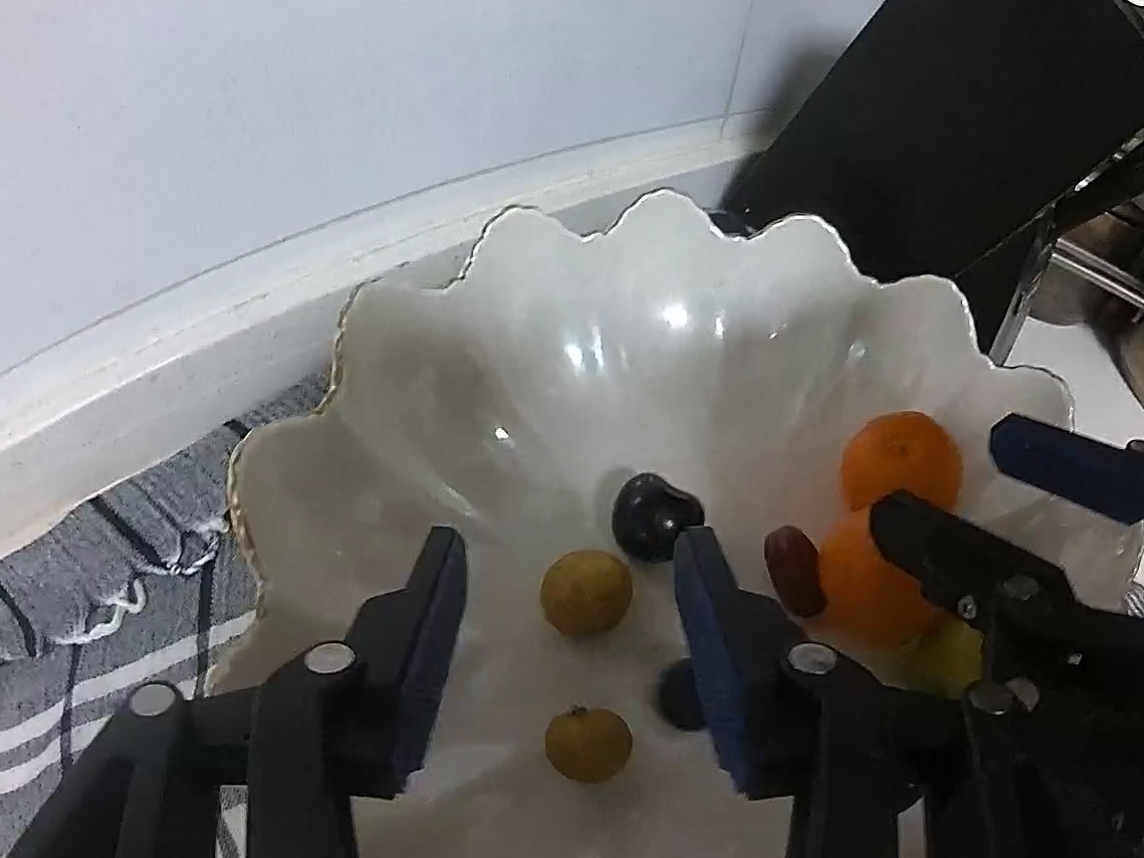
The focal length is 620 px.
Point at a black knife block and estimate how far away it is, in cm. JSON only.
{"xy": [958, 103], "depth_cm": 18.8}
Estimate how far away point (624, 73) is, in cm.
25.6
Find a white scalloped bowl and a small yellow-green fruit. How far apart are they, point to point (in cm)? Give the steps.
White scalloped bowl: pixel (679, 307), depth ≈ 23.5 cm
Small yellow-green fruit: pixel (585, 590), depth ≈ 16.9 cm
Difference in the image plane ≈ 9.6 cm
Depth difference = 23.5 - 16.9 = 6.6 cm
Total distance = √(difference in the image plane² + depth difference²) = √(9.6² + 6.6²) = 11.6 cm
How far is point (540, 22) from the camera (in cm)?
21.2
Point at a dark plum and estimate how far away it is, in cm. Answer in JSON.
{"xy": [652, 515], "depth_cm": 18.6}
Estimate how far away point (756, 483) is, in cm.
22.2
